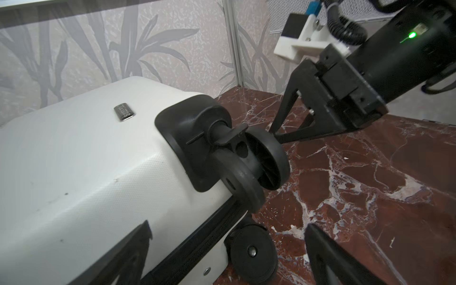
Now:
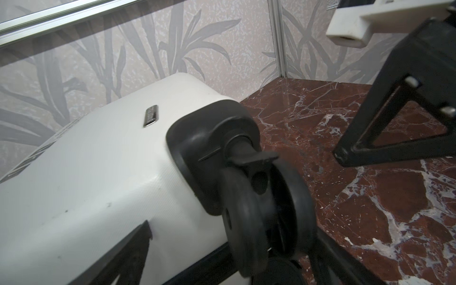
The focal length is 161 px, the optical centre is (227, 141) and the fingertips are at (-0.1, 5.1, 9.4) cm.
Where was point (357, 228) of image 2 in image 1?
[281, 218]
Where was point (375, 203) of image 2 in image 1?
[296, 197]
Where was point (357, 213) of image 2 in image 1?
[283, 206]
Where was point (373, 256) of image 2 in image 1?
[289, 239]
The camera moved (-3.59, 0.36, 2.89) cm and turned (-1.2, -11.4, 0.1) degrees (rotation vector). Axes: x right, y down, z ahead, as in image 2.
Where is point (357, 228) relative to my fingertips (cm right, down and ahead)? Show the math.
In image 1: (281, 218)
Lens distortion: small
Corrected for the turn = (281, 218) rotated by (1.2, 11.4, -0.1) degrees = (319, 221)
Shift in x = 319 - 357 = -38 px
Pixels from centre = 319 - 227 = 92 px
Depth = (focal length * move right - pixels from centre * move ahead) / shift = (161 * (-3.59) - 92 * 2.89) / (-38) = (-577.99 - 265.88) / (-38) = -843.87 / (-38) = 22.2 cm
Right of the camera ≈ 18.1 cm
Down from the camera ≈ 11.2 cm
Offset = (right, down, depth) - fingertips = (18.1, 11.2, 22.2) - (-0.1, 5.1, 9.4) = (18.2, 6.1, 12.8) cm
If I closed now, would that point be between the fingertips? no
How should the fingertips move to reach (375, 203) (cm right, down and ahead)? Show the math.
In image 1: (296, 197)
Lens distortion: small
Corrected for the turn = (296, 197) rotated by (1.2, 11.4, -0.1) degrees = (337, 199)
Shift in x = 337 - 375 = -38 px
Pixels from centre = 337 - 227 = 110 px
Depth = (focal length * move right - pixels from centre * move ahead) / shift = (161 * (-3.59) - 110 * 2.89) / (-38) = (-577.99 - 317.9) / (-38) = -895.89 / (-38) = 23.6 cm
Right of the camera ≈ 21.8 cm
Down from the camera ≈ 8.6 cm
Offset = (right, down, depth) - fingertips = (21.8, 8.6, 23.6) - (-0.1, 5.1, 9.4) = (21.9, 3.5, 14.2) cm
If I closed now, would that point be between the fingertips? no
